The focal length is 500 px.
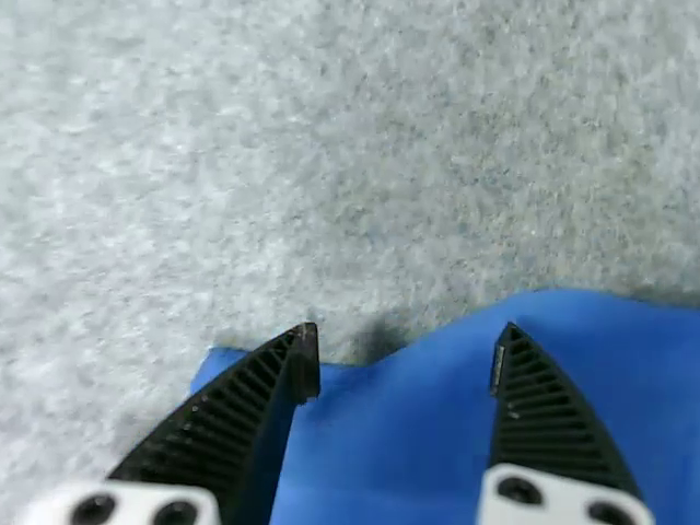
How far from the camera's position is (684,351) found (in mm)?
143

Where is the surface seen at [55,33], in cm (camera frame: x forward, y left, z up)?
(14.8, 8.4, 6.7)

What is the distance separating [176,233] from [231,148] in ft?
0.105

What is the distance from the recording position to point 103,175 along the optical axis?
0.154 m

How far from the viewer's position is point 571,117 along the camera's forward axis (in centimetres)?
14.6

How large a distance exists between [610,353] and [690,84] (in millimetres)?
81

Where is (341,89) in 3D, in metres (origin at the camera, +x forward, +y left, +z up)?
(0.147, -0.002, 0.050)

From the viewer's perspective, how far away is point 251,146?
0.151 meters

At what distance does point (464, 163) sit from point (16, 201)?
0.454ft

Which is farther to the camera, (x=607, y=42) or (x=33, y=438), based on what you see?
(x=33, y=438)

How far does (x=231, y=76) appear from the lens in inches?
5.83

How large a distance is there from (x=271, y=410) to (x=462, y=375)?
71 mm

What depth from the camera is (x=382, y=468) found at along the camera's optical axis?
0.153 meters

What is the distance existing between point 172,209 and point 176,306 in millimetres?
31

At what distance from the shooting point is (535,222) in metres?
0.152

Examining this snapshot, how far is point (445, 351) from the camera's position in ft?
0.491

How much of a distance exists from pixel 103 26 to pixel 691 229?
0.185m

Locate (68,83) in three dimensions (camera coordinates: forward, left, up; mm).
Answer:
(150, 81, 53)

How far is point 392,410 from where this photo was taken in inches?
5.96
